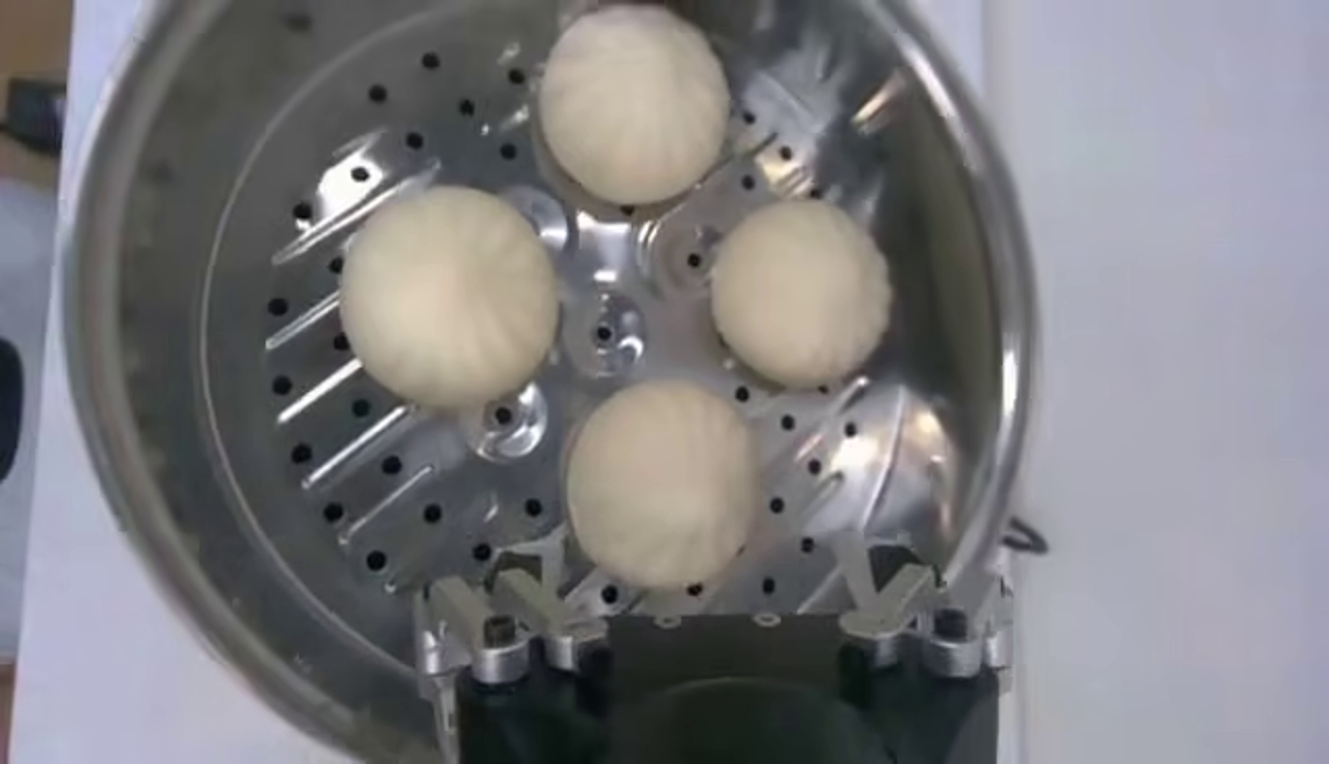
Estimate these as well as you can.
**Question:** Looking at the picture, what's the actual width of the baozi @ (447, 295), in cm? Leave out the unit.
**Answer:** 7.1

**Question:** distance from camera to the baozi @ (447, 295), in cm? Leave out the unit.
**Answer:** 22.0

